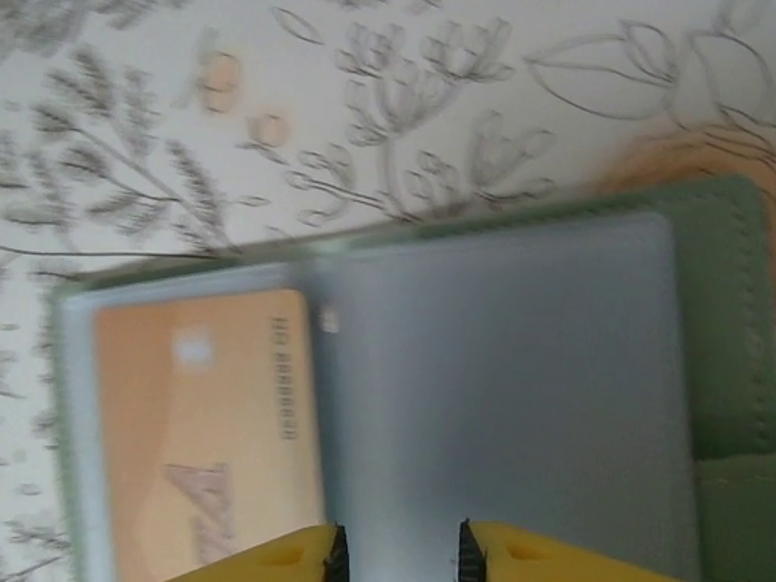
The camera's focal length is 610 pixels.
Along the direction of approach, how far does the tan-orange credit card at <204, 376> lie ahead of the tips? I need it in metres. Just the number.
0.042

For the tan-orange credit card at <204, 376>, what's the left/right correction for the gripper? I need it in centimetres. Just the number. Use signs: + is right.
-4.2

